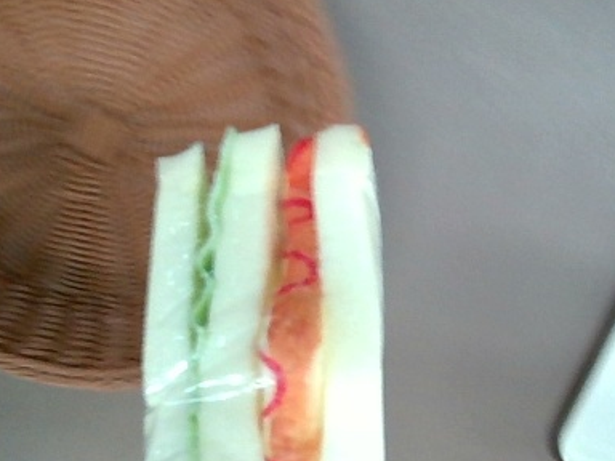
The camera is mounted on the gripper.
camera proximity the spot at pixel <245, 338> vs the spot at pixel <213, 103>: The spot at pixel <245, 338>
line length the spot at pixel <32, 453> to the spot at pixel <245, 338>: 16 inches
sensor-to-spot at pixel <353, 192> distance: 5 inches
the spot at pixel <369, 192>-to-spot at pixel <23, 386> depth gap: 12 inches
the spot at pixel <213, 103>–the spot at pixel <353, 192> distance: 11 inches
